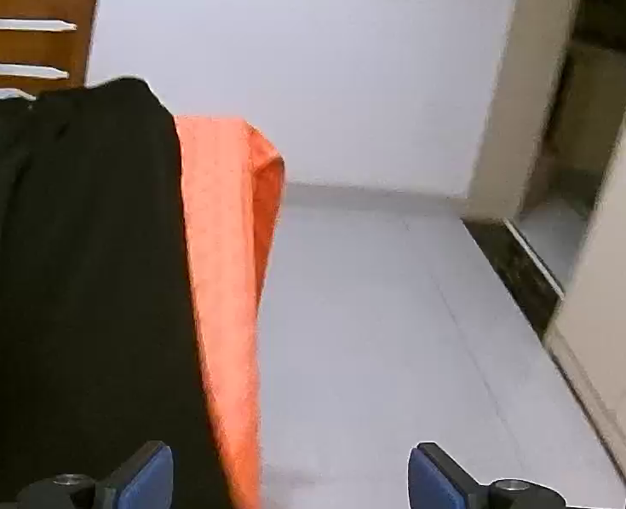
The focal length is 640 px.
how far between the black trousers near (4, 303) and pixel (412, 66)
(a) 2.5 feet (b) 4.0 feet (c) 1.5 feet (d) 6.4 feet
(d)
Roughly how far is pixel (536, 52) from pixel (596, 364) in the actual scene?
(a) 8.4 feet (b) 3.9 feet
(b)
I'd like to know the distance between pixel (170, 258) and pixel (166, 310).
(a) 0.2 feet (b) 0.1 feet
(a)
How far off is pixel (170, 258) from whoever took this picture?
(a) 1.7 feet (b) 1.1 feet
(a)
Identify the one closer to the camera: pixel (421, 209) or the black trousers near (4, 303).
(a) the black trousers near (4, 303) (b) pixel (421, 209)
(a)
